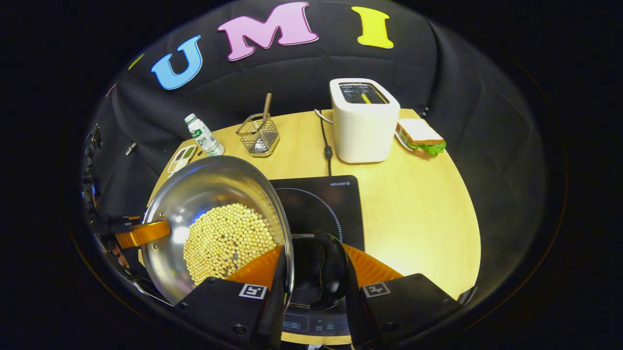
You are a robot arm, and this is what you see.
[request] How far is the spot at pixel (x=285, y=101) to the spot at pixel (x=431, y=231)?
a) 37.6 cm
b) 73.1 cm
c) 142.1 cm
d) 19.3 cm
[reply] b
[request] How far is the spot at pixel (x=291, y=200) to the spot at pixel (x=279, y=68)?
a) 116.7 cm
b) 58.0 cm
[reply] b
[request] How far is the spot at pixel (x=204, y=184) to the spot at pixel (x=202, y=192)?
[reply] 1.7 cm
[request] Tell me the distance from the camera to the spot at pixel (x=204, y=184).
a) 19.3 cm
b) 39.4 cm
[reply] a
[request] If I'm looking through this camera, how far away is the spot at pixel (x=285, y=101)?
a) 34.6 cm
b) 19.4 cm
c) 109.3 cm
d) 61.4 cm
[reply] d
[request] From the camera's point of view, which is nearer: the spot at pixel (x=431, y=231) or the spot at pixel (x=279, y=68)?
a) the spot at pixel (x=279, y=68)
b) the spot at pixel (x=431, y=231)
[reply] b
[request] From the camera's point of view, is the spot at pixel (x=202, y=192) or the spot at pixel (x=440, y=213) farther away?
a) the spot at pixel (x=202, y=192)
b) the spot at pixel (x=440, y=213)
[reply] b
